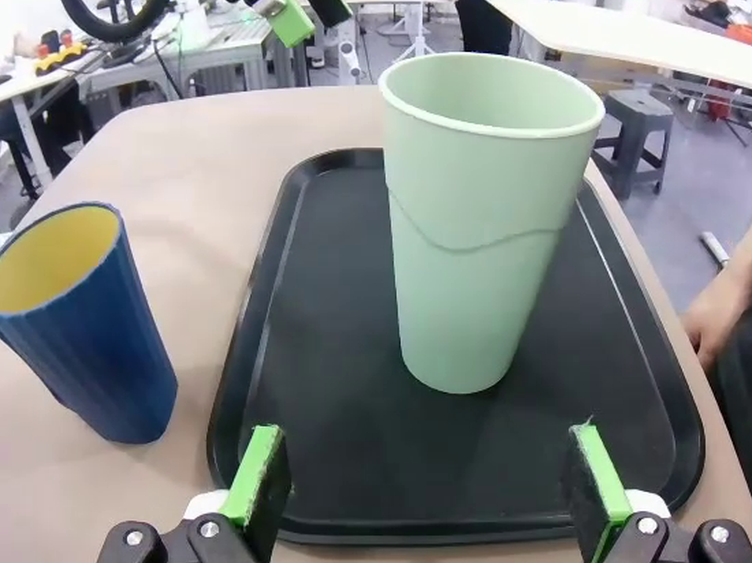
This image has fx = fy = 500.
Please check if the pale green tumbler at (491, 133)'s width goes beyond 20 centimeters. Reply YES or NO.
NO

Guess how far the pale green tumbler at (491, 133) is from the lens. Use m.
0.147

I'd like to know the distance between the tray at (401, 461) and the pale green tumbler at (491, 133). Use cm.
16.3

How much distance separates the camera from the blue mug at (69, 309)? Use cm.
15.7

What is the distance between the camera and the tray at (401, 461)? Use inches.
9.5

